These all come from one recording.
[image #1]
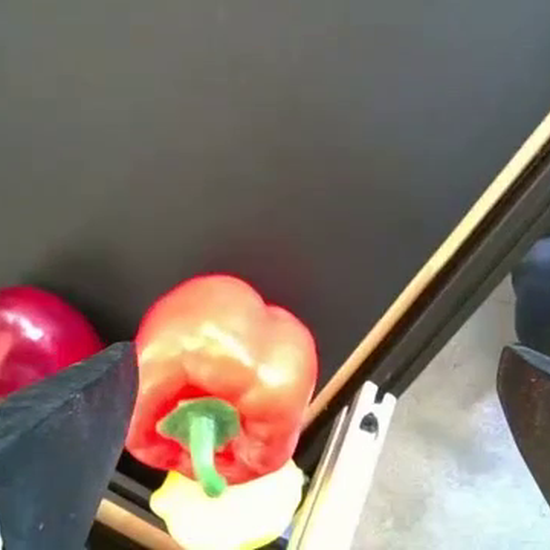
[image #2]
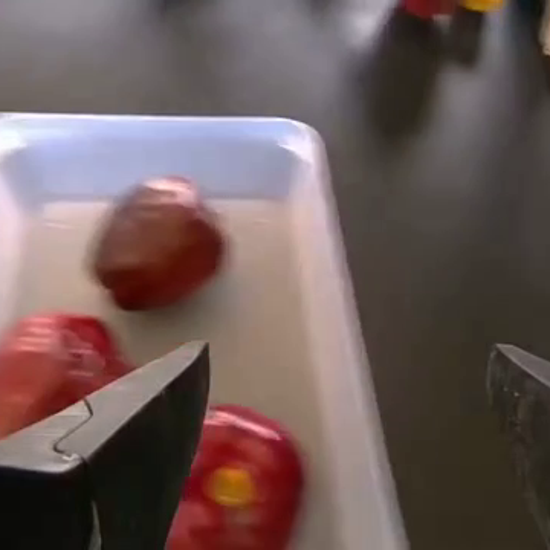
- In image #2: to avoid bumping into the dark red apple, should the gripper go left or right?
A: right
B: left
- A
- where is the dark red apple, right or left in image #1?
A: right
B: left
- B
